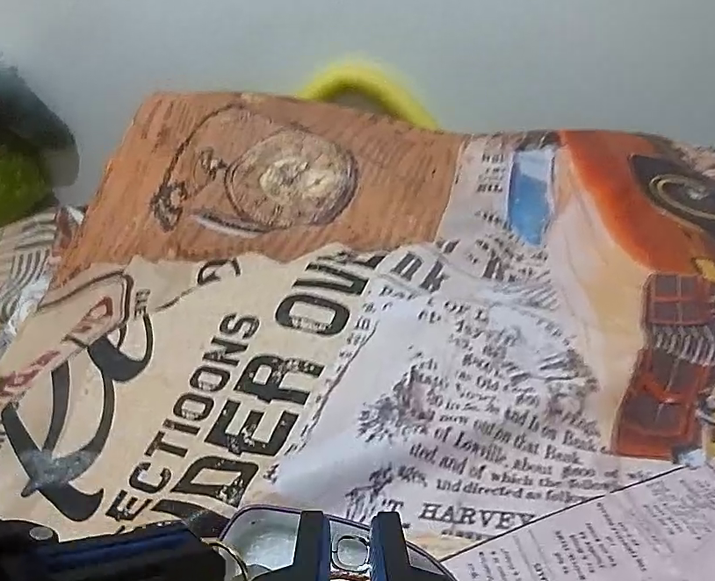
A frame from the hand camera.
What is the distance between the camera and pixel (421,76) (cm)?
125.2

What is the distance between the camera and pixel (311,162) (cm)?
54.4

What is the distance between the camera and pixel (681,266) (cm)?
42.1

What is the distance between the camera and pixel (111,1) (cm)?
124.1

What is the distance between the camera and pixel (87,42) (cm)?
132.0

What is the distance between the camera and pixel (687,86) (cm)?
107.7

